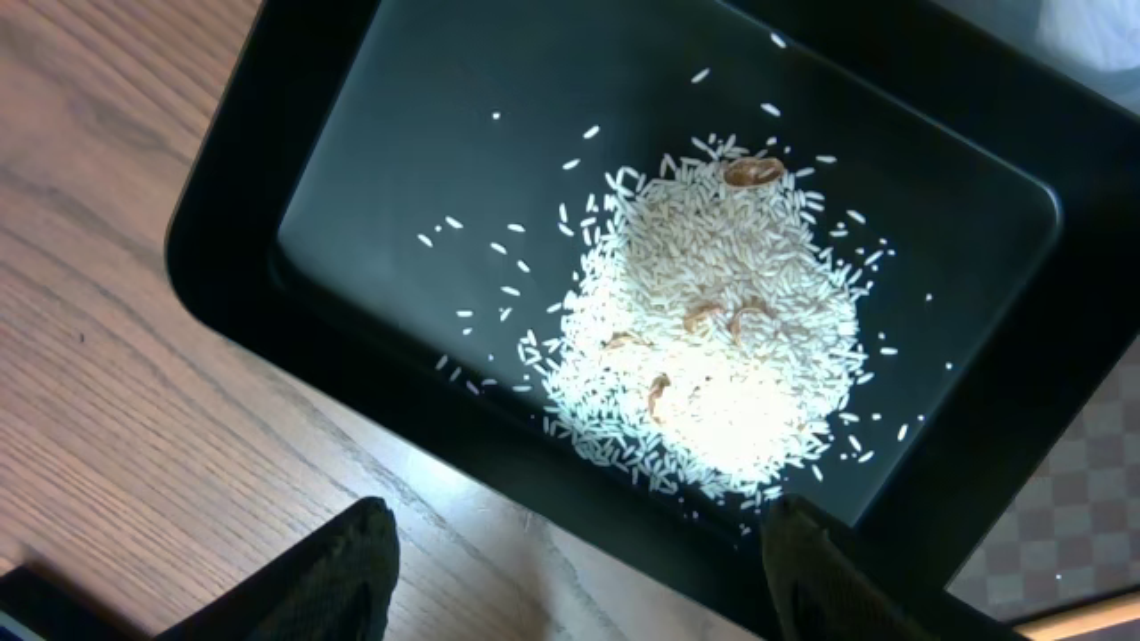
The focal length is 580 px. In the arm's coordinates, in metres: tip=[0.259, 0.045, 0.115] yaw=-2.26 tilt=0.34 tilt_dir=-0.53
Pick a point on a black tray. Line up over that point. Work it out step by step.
Black tray: pixel (964, 170)
Going straight down, the gripper lands at: (591, 371)
Gap right in the picture ≈ 0.128 m
Gap up in the picture ≈ 0.074 m
Picture right, in the arm's axes = (cos(yaw), sin(yaw)) = (cos(-2.26), sin(-2.26)) = (-0.636, -0.772)
Picture up, in the arm's axes = (-sin(yaw), cos(yaw)) = (0.772, -0.636)
Move = gap right × picture right + gap up × picture up = 0.128 × (-0.636, -0.772) + 0.074 × (0.772, -0.636) = (-0.024, -0.146) m
Goal = tip + move = (0.259, 0.045) + (-0.024, -0.146) = (0.235, -0.101) m
Distance to move = √((-0.024)² + (-0.146)²) = 0.148 m
Lined up to begin with (within 0.02 m)? 0.148 ≥ 0.02, so no
